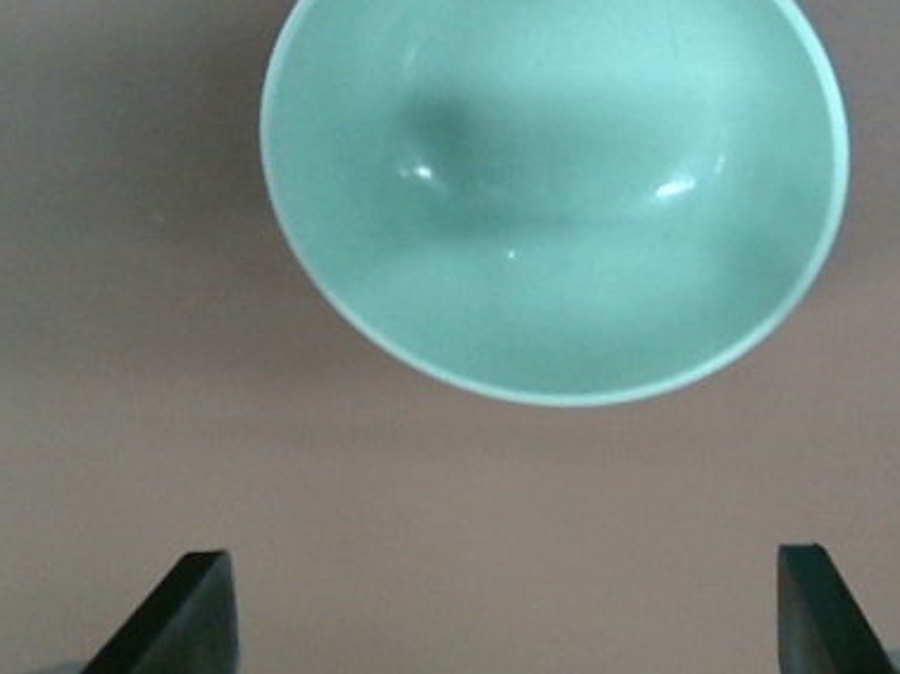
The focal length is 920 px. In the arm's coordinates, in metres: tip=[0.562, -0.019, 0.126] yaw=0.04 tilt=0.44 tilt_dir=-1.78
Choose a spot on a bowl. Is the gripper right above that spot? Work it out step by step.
Bowl: at (553, 136)
Spot straight below the gripper: (574, 218)
Error right in the picture: about -0.006 m
Error up in the picture: about 0.022 m
Picture right, in the arm's axes = (cos(yaw), sin(yaw)) = (cos(0.04), sin(0.04)) = (0.999, 0.040)
Picture up, in the arm's axes = (-sin(yaw), cos(yaw)) = (-0.040, 0.999)
Move = error right * picture right + error up * picture up = -0.006 * (0.999, 0.040) + 0.022 * (-0.040, 0.999) = (-0.007, 0.022) m
Goal = tip + move = (0.562, -0.019) + (-0.007, 0.022) = (0.555, 0.003) m
Distance to move = sqrt((-0.007)^2 + 0.022^2) = 0.023 m
Lined up (within 0.02 m)? 0.023 >= 0.02, so no
